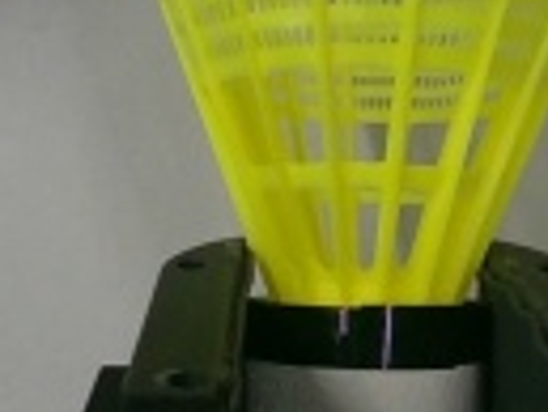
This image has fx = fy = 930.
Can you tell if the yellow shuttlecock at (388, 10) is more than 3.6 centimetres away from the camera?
yes
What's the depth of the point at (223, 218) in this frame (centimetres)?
15.2 centimetres.
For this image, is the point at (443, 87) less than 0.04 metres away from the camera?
no
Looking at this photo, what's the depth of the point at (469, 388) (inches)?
Depth: 3.5 inches.
